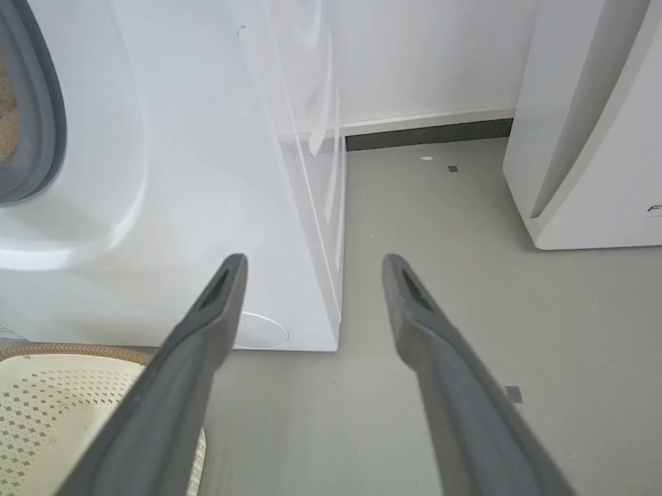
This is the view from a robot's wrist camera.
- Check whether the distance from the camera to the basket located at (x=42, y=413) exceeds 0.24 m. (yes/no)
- yes
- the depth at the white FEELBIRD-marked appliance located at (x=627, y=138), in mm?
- 376 mm
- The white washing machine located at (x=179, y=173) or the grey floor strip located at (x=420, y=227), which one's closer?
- the white washing machine
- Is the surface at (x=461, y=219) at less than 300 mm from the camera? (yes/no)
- no
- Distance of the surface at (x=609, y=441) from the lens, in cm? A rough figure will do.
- 39 cm
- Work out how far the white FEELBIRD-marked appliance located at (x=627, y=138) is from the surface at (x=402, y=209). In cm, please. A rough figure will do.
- 35 cm
